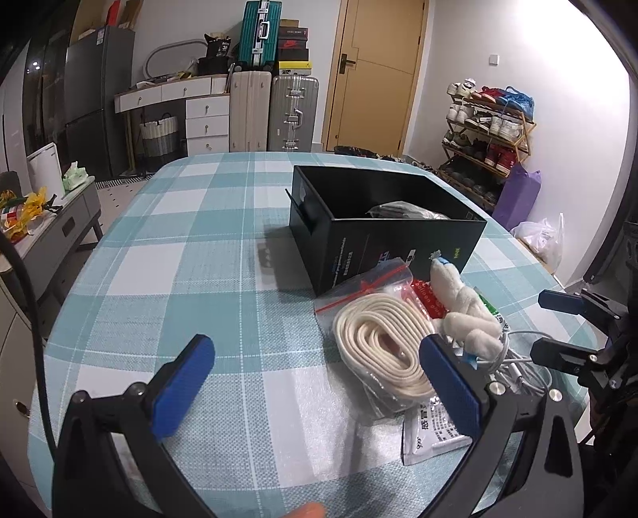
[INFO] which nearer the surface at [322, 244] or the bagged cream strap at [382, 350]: the bagged cream strap at [382, 350]
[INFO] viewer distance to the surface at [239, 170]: 422 millimeters
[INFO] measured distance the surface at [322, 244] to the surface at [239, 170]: 334 millimeters
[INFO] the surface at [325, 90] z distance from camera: 1875 millimeters
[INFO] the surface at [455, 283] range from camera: 144 millimeters
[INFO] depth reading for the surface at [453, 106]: 1294 millimeters
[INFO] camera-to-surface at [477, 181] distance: 1362 millimeters
